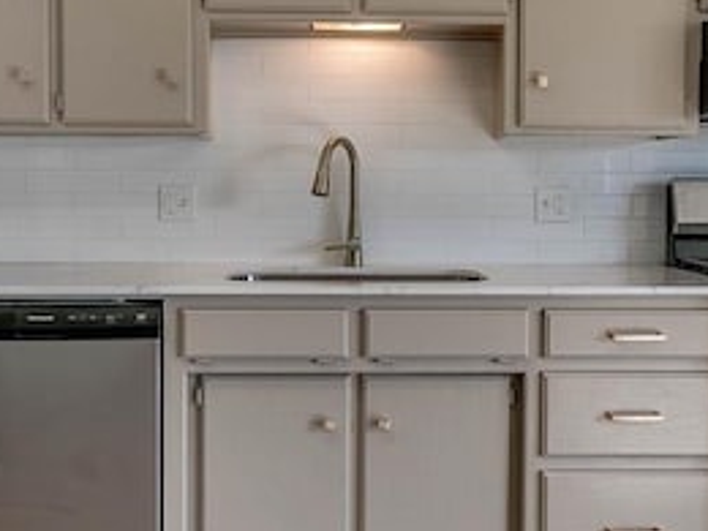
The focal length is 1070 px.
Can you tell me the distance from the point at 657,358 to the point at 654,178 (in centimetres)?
80

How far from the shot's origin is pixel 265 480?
9.32 ft

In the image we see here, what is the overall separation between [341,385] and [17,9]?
4.58ft

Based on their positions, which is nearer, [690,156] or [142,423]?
[142,423]

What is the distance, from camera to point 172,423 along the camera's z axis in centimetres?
282

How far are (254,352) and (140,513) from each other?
20.2 inches

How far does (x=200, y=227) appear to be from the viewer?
133 inches

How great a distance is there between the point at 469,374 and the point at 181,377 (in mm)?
759

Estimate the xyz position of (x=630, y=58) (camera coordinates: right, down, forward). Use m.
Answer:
(0.80, -0.60, 3.05)

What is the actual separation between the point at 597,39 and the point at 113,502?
185 centimetres

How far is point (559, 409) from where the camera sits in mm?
2810

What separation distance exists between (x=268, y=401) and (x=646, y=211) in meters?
1.40

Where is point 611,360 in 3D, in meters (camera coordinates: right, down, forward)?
(0.68, 0.25, 2.81)

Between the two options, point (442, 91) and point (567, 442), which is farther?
point (442, 91)

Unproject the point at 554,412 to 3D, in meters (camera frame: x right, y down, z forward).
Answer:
(0.53, 0.39, 2.81)

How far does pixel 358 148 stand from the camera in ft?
11.1

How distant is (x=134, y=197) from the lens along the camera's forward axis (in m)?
3.37

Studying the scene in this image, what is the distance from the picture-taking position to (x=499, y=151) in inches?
133

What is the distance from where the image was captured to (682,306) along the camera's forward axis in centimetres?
280

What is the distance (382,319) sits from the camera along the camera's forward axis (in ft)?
9.18

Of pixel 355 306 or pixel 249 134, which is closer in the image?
pixel 355 306
